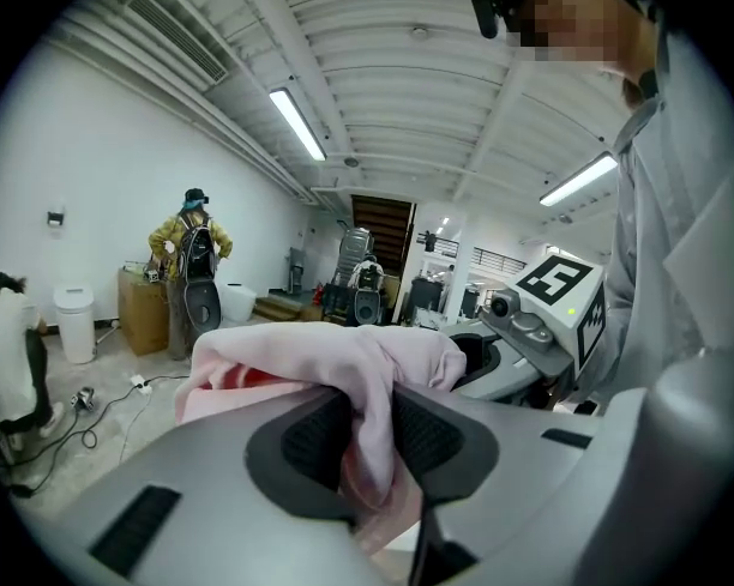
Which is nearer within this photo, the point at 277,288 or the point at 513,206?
the point at 513,206

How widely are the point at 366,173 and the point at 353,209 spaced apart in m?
1.002

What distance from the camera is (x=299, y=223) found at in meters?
4.081

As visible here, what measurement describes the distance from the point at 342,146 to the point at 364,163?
2.129 feet

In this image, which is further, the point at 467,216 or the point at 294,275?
the point at 294,275

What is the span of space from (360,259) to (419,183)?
1.720 metres

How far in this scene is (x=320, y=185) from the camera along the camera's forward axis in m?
3.297

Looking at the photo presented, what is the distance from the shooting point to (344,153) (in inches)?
82.84

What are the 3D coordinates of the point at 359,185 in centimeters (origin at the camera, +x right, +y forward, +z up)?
(-14.3, 304.0, 198.6)

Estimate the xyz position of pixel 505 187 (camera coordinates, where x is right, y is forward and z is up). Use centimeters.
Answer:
(204.0, 206.7, 157.1)

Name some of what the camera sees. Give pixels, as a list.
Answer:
- pink cloth (342, 375)

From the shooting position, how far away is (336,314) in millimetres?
2975

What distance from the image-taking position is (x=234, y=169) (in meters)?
2.042

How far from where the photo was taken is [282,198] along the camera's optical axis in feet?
10.754

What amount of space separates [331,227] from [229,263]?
2881 mm

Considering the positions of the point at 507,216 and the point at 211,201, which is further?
the point at 507,216

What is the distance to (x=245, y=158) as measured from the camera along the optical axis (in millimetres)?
2061

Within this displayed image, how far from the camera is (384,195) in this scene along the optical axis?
3117 millimetres
